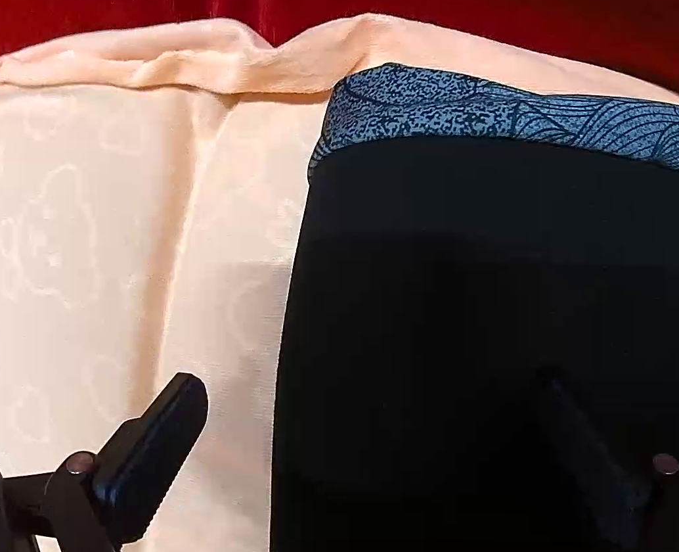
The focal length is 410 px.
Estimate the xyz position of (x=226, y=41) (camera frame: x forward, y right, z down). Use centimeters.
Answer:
(18.3, -6.2, -12.3)

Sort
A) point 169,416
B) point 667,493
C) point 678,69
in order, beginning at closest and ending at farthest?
1. point 667,493
2. point 169,416
3. point 678,69

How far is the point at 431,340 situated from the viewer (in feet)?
0.342

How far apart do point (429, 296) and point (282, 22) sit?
174mm

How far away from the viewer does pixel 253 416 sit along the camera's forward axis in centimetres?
17.6

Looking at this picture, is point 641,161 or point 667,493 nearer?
point 667,493

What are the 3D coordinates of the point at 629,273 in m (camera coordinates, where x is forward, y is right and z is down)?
(0.099, 0.086, 0.000)

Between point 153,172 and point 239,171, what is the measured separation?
53mm

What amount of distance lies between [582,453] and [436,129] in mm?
96

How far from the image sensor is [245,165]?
202 mm

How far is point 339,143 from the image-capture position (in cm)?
12.4

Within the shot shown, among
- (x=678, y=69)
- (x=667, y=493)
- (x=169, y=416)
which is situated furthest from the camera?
(x=678, y=69)

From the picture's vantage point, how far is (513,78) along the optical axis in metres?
0.182

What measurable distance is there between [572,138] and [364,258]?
0.074 metres

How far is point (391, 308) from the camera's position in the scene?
0.109 m

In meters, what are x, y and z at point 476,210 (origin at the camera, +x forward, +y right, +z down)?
(0.108, 0.038, -0.018)

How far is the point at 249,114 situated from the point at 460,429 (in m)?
0.186

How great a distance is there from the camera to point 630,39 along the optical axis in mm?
150

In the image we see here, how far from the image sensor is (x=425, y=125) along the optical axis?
0.112 m

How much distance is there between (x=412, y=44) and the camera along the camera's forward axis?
183 millimetres

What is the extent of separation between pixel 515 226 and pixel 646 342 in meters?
0.055

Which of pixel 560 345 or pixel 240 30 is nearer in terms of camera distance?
pixel 560 345
